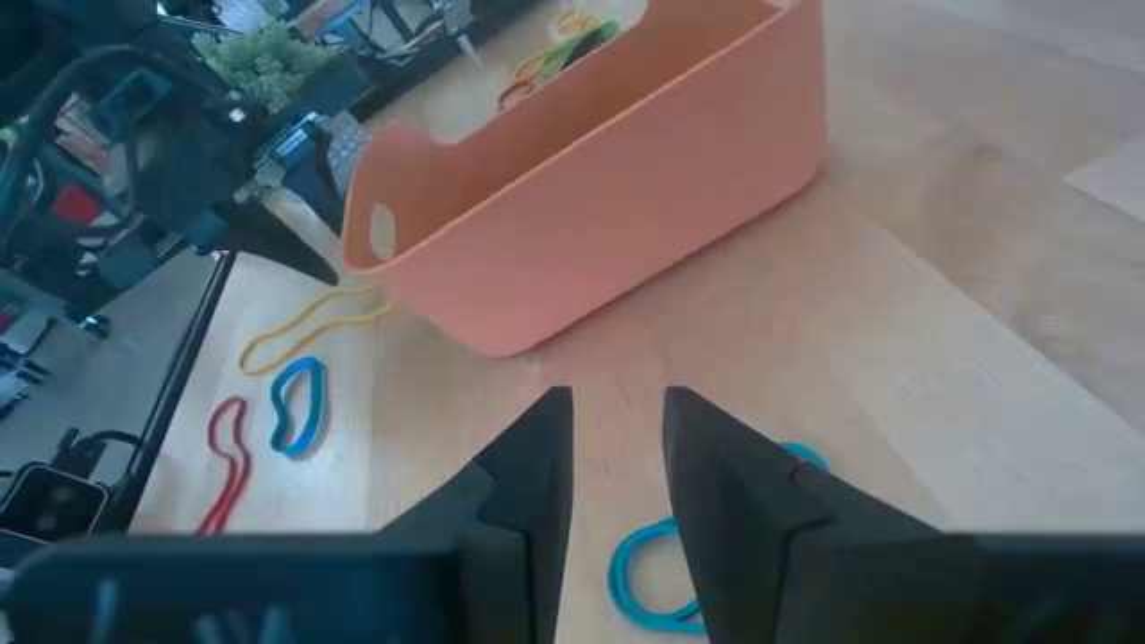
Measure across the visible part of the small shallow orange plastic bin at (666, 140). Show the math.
Real size: about 17.3 cm
Edge pixels: (373, 278), (823, 61)
Size in pixels = sqrt((823 - 373)^2 + (278 - 61)^2) = 500 px
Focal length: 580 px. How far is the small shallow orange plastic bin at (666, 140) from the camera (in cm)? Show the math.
Distance from the camera = focal length * real size / size in pixels = 580 * 17.3 / 500 = 20.1 cm
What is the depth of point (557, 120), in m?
0.325
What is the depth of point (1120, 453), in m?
0.136
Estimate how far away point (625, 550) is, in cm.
18.0
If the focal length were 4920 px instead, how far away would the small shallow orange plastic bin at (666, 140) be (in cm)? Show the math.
Distance from the camera = focal length * real size / size in pixels = 4920 * 17.3 / 500 = 170.2 cm
